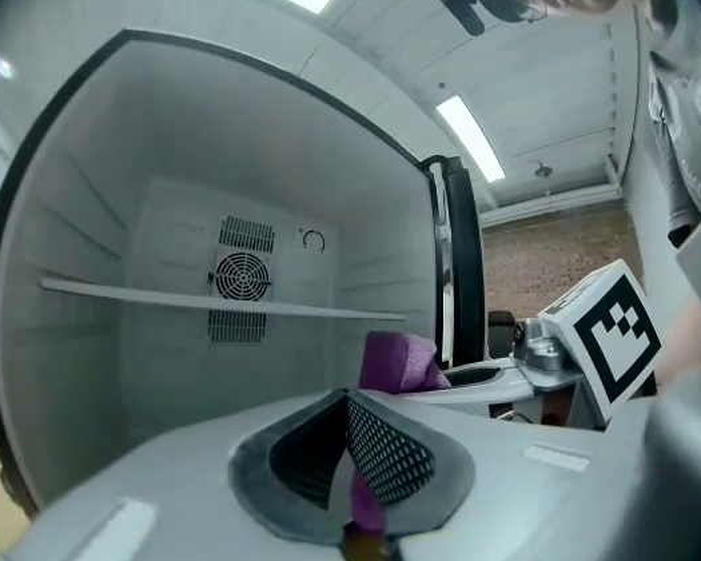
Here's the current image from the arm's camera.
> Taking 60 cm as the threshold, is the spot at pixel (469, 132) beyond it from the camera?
Yes
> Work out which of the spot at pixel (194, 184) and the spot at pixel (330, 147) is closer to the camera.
The spot at pixel (330, 147)
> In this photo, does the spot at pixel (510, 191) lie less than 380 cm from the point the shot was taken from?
Yes
